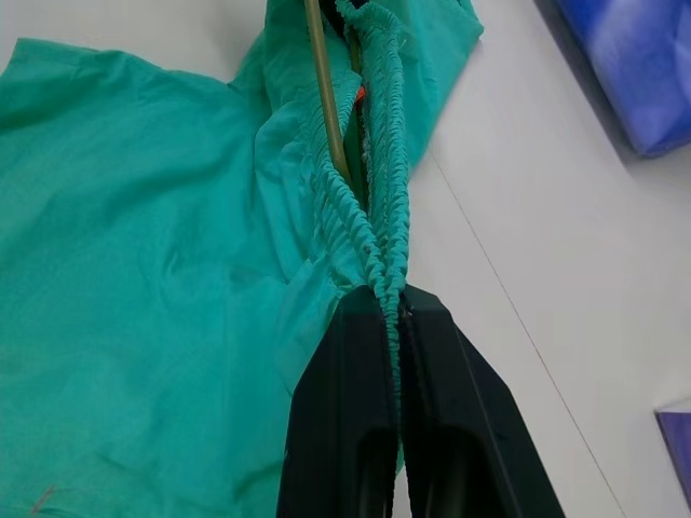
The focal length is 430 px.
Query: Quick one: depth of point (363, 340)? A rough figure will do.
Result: It's 7 centimeters away.
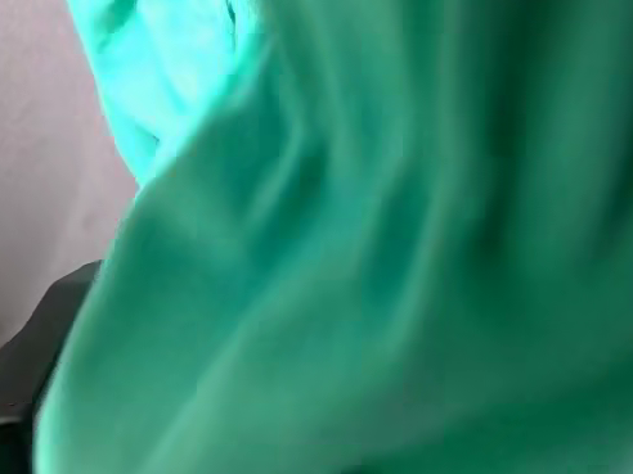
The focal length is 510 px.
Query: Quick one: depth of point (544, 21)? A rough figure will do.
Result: It's 4 centimeters away.
